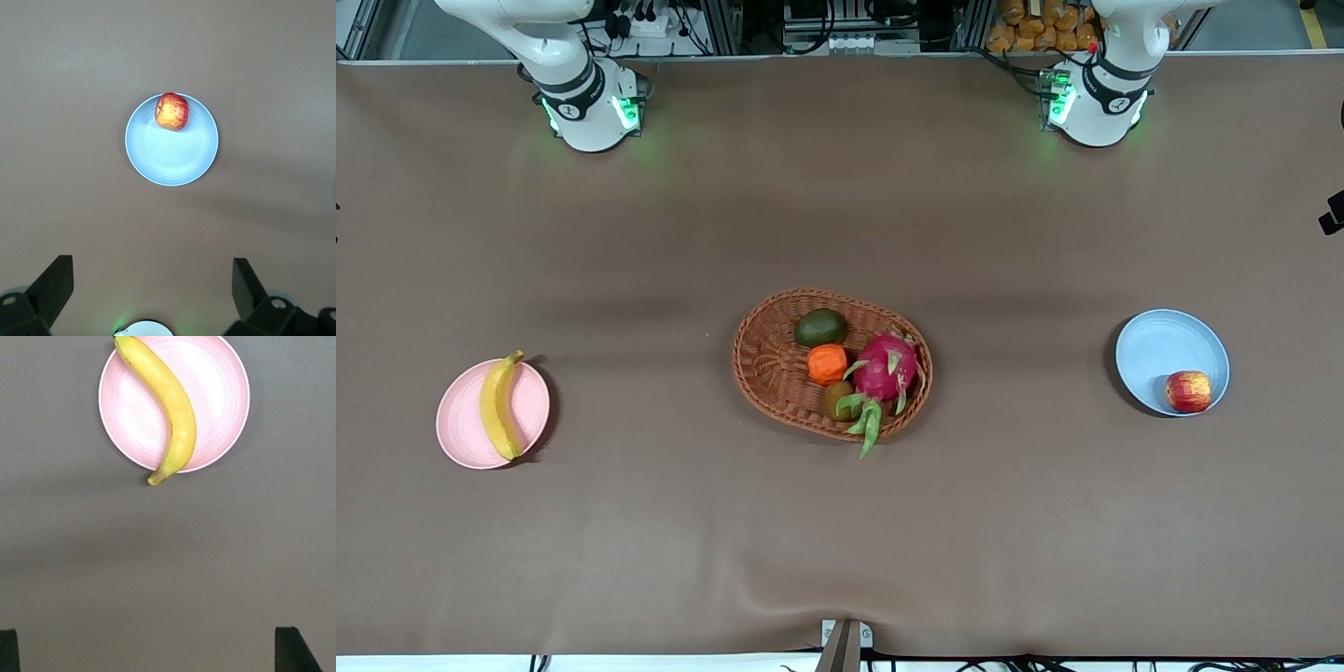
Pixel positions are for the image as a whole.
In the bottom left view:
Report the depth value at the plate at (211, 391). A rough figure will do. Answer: 56 centimetres
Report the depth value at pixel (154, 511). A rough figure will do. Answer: 62 centimetres
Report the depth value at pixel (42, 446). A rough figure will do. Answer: 60 centimetres
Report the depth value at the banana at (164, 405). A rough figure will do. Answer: 54 centimetres
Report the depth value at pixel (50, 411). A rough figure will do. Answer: 59 centimetres
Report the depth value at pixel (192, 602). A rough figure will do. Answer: 65 centimetres
